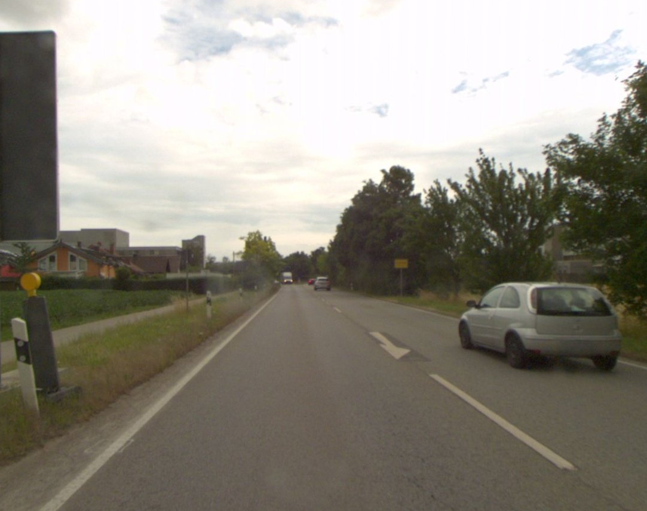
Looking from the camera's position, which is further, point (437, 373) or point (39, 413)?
point (437, 373)

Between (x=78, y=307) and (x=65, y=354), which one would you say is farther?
(x=78, y=307)

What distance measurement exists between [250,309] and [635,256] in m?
17.6

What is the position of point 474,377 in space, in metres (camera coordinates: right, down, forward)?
(2.38, 1.96, 8.75)

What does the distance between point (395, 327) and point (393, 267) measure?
25.9 metres

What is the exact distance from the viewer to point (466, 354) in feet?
37.0

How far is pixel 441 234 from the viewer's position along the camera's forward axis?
3190cm

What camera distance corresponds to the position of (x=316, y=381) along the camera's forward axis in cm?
845

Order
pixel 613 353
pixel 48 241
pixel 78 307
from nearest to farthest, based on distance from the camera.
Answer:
1. pixel 48 241
2. pixel 613 353
3. pixel 78 307

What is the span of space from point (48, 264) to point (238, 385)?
63606 mm

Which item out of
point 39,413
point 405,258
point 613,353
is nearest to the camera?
point 39,413

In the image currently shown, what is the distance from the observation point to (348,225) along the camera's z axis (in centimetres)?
5061

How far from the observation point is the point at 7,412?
5.34 metres

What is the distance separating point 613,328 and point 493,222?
15.1 m

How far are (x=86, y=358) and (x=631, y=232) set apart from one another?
12094 millimetres

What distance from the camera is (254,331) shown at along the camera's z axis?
16.9m

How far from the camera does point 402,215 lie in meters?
43.7

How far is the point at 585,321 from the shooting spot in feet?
23.5

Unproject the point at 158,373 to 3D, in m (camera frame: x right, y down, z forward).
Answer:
(-2.76, 1.97, 8.78)

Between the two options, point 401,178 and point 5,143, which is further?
point 401,178

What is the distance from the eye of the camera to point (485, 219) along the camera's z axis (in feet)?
72.6

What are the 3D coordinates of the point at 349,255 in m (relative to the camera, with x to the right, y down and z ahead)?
(2.69, 0.14, 62.23)

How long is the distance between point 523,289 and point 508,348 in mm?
15280
